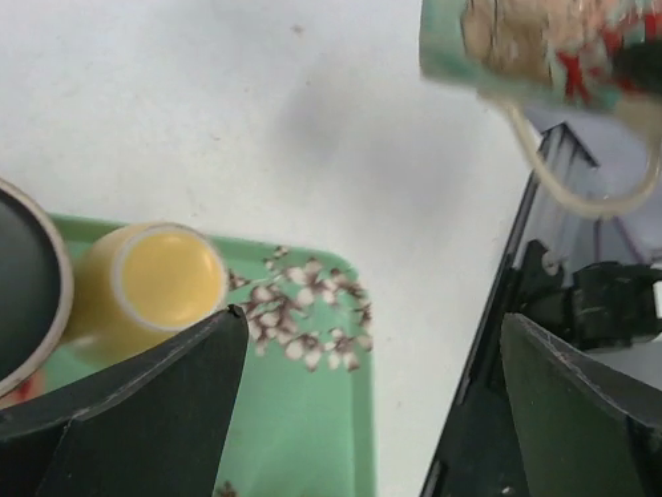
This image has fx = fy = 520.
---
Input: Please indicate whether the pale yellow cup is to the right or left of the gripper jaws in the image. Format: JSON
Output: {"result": "left"}
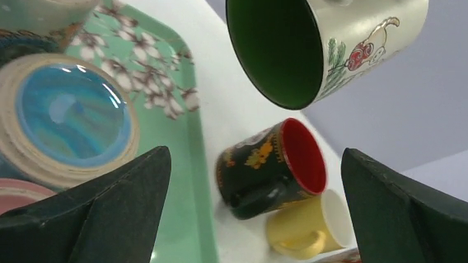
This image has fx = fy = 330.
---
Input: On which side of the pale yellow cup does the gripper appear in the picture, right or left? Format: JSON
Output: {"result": "left"}
